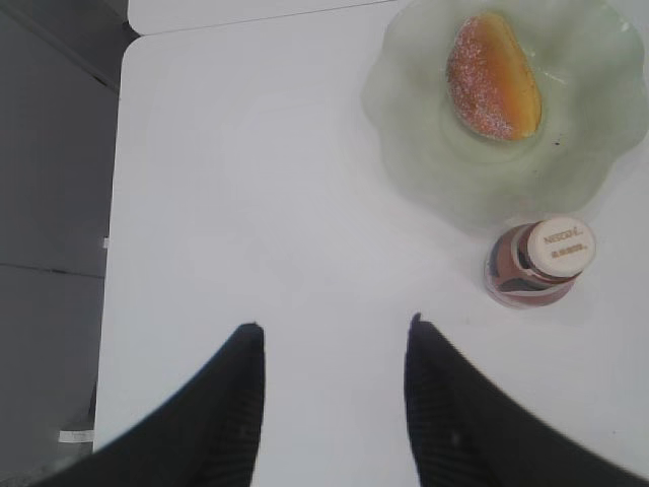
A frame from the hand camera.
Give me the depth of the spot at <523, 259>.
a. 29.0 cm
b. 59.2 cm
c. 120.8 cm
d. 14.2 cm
a
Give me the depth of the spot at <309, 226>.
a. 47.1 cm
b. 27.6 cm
a
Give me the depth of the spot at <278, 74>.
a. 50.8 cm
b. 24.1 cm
a
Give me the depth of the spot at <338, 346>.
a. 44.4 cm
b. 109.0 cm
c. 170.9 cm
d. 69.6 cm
a
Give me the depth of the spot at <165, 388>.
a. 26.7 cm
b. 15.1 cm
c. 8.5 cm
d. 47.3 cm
d
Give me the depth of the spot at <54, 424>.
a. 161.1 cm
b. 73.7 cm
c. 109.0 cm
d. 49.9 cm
c
